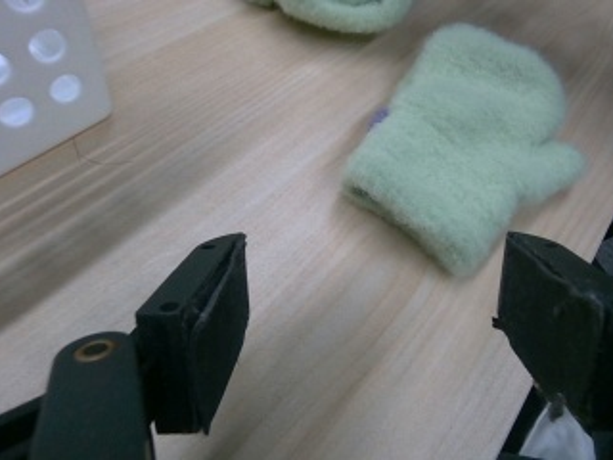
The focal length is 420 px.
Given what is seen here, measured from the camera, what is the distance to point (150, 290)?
127 millimetres

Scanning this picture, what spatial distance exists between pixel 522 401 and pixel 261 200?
0.11 metres

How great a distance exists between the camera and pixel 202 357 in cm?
7.1

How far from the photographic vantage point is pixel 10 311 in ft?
0.39

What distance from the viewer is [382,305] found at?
13.6 cm

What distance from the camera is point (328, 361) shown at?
0.409 ft

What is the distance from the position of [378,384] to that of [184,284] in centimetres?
7.4

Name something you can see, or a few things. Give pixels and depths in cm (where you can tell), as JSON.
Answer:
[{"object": "held mitten", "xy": [340, 8]}, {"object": "white perforated basket", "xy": [2, 87], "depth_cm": 11.5}]

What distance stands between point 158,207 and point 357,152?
0.226ft

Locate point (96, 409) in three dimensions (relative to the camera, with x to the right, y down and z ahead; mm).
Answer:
(-27, 23, 56)

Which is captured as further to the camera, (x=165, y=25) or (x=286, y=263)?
(x=165, y=25)

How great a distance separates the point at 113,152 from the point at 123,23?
2.64 inches

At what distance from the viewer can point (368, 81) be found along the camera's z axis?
7.39 inches

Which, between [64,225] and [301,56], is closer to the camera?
[64,225]

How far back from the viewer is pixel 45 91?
125 millimetres

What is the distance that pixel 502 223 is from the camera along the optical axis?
143 millimetres

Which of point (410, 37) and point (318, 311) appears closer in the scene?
point (318, 311)

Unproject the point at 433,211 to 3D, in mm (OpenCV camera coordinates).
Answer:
(43, -6, 136)
